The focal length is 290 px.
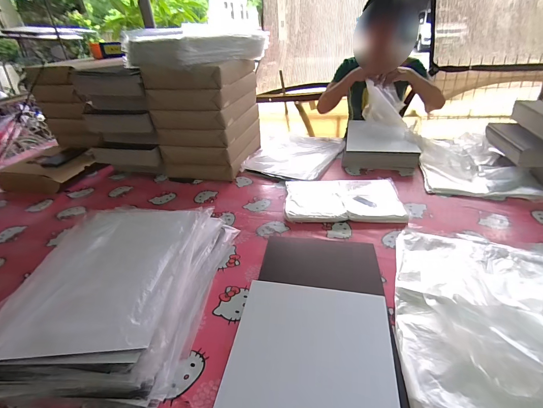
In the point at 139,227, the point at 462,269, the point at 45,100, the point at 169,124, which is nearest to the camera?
the point at 462,269

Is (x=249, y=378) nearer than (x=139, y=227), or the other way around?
(x=249, y=378)

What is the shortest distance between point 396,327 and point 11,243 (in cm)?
97.8

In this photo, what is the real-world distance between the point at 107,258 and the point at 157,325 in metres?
0.23

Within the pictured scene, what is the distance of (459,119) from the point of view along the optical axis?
1.77 meters

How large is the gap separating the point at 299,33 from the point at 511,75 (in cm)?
123.5

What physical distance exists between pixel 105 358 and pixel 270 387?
24.7 centimetres

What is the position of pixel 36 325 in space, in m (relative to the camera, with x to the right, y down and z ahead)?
(-0.385, 0.200, 0.471)

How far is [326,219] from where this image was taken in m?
0.77

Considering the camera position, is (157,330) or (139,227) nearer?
(157,330)

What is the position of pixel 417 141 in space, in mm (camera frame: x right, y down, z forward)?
(568, -244, 1118)

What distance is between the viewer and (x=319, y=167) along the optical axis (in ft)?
3.40

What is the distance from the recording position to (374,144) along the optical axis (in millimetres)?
1102

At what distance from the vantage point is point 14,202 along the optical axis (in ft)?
3.32

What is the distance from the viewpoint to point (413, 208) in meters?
0.81

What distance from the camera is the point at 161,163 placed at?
3.565ft

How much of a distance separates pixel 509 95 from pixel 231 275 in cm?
196.1

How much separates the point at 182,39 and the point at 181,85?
14.2 cm

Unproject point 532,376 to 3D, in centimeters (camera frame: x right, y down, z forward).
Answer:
(34.8, 23.0, 38.3)

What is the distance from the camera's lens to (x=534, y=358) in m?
0.40

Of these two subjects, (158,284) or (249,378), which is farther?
(158,284)

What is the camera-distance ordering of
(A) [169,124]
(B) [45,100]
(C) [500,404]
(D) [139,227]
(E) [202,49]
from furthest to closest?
(B) [45,100] > (A) [169,124] > (E) [202,49] > (D) [139,227] > (C) [500,404]

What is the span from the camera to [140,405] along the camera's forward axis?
0.41m
